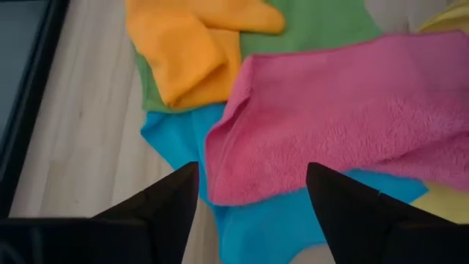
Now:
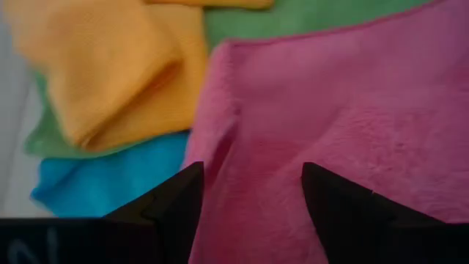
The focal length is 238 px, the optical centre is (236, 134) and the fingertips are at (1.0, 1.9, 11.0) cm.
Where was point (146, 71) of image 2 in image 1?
[208, 68]
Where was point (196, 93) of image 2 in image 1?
[233, 81]
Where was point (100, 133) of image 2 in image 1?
[180, 100]
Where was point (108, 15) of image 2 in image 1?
[188, 35]
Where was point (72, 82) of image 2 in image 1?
[169, 71]
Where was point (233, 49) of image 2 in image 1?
[255, 58]
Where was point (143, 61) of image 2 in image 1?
[206, 62]
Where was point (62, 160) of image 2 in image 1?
[157, 113]
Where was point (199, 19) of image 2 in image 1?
[237, 39]
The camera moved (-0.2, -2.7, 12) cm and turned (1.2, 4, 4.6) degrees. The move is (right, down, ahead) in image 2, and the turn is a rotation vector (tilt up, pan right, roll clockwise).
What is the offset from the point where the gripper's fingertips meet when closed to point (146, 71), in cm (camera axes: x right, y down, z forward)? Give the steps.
In image 1: (208, 68)
Lens distortion: small
Corrected for the turn = (208, 68) rotated by (-1.2, -4, -4.6) degrees = (186, 76)
Disparity in x = 186 − 146 = 40 px
Pixels from centre = 186 − 236 = -50 px
Depth = (focal length × move right − pixels from centre × move ahead) / disparity = (238 × (-0.2) − (-50) × 12) / 40 = (-47.6 − (-600)) / 40 = 552.4 / 40 = 13.8 cm
Right of the camera = (x − centre x) × depth / focal length = (146 − 236) × 13.8 / 238 = -5.2 cm
Down from the camera = (y − centre y) × depth / focal length = (71 − 134) × 13.8 / 238 = -3.7 cm
From the fingertips = (right, down, depth) − fingertips = (-5.2, -3.7, 13.8) − (1.0, 1.9, 11.0) = (-6.2, -5.6, 2.8) cm
Would the fingertips close on that exact spot? no
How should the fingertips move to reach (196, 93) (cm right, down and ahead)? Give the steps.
In image 1: (233, 81)
Lens distortion: small
Corrected for the turn = (233, 81) rotated by (-1.2, -4, -4.6) degrees = (212, 87)
Disparity in x = 212 − 196 = 16 px
Pixels from centre = 212 − 236 = -24 px
Depth = (focal length × move right − pixels from centre × move ahead) / disparity = (238 × (-0.2) − (-24) × 12) / 16 = (-47.6 − (-288)) / 16 = 240.4 / 16 = 15.0 cm
Right of the camera = (x − centre x) × depth / focal length = (196 − 236) × 15.0 / 238 = -2.5 cm
Down from the camera = (y − centre y) × depth / focal length = (93 − 134) × 15.0 / 238 = -2.6 cm
From the fingertips = (right, down, depth) − fingertips = (-2.5, -2.6, 15.0) − (1.0, 1.9, 11.0) = (-3.5, -4.5, 4.0) cm
Would the fingertips close on that exact spot? no
